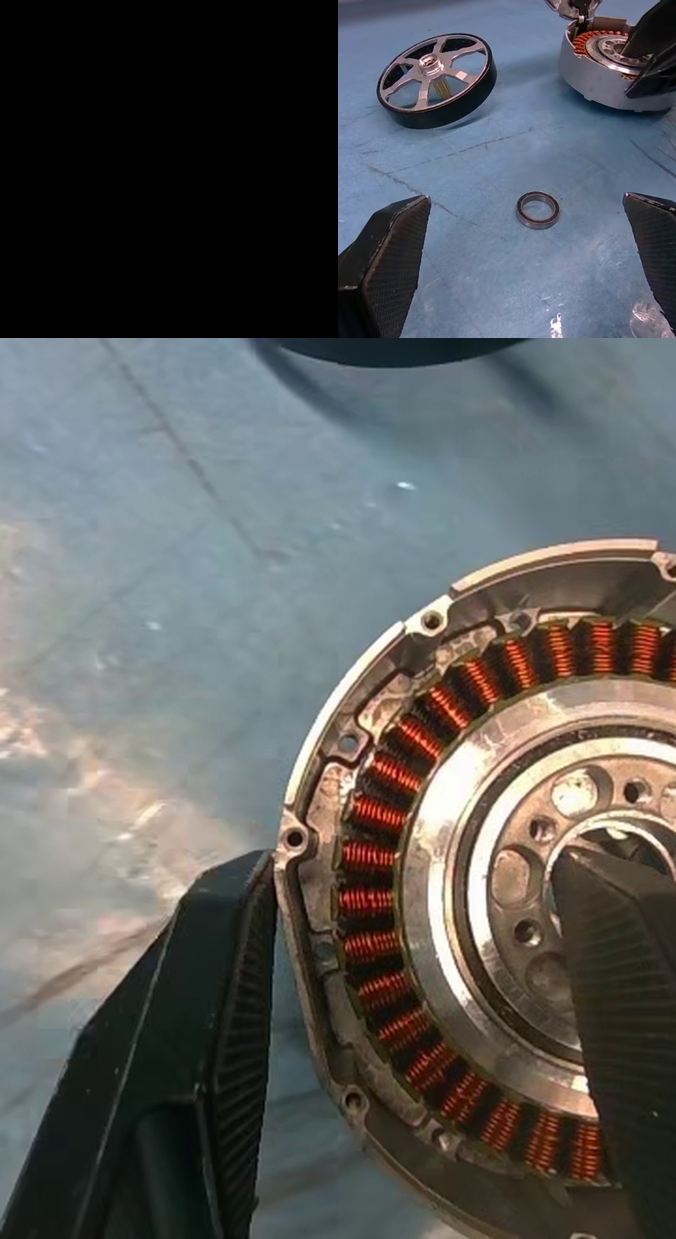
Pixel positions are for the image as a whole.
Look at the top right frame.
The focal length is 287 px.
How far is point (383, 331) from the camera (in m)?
0.07
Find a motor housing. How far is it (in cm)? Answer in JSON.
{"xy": [610, 69], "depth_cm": 17.2}
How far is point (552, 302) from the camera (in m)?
0.11
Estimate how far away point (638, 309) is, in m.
0.10
